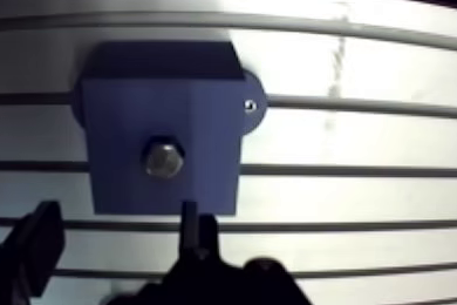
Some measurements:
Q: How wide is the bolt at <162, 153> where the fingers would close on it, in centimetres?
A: Around 1.8 centimetres, I'd say.
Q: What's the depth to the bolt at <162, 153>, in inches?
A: Approximately 8.1 inches.
